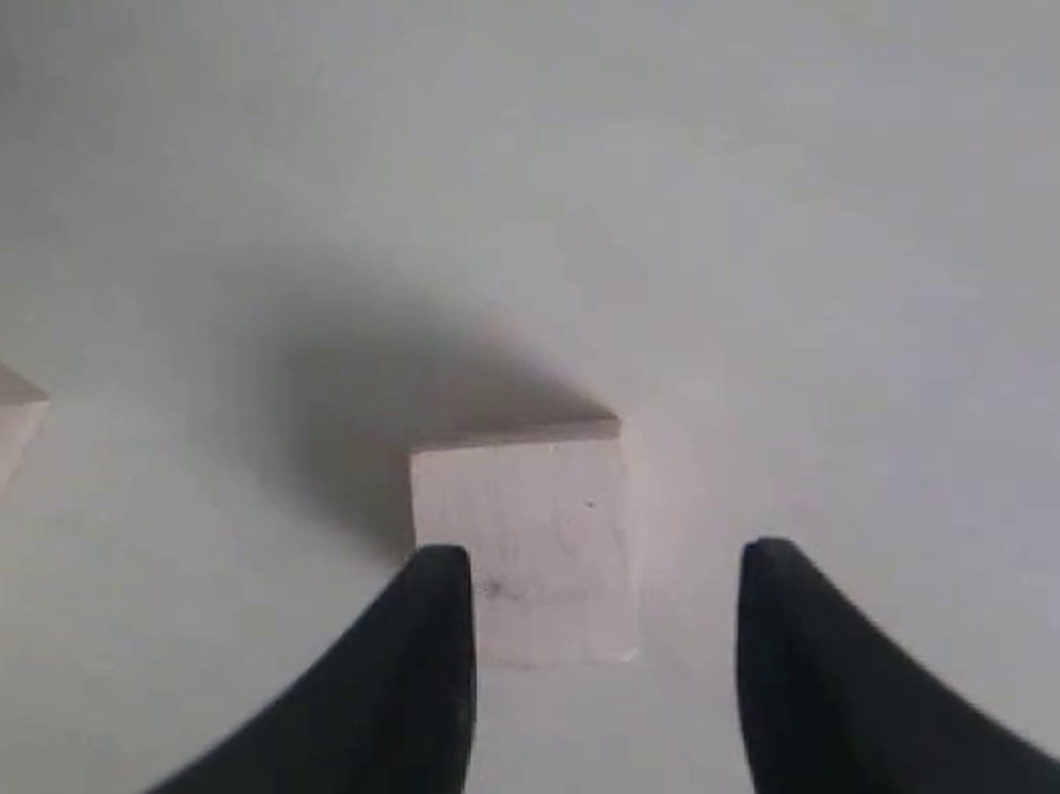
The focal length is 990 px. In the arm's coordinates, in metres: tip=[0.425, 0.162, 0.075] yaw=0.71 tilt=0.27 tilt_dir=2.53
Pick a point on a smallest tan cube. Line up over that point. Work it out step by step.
Smallest tan cube: at (532, 501)
Where the gripper would land: (618, 504)
Gap right in the image ≈ -0.016 m
Gap up in the image ≈ 0.000 m
Image right, in the arm's axes = (cos(yaw), sin(yaw)) = (cos(0.71), sin(0.71)) = (0.758, 0.652)
Image up, in the arm's axes = (-sin(yaw), cos(yaw)) = (-0.652, 0.758)
Move = gap right × image right + gap up × image up = -0.016 × (0.758, 0.652) + 0.000 × (-0.652, 0.758) = (-0.012, -0.010) m
New position = tip + move = (0.425, 0.162) + (-0.012, -0.010) = (0.413, 0.152) m
Distance to move = √((-0.012)² + (-0.010)²) = 0.016 m
Lined up before the move (within 0.02 m)? 0.016 < 0.02, so yes
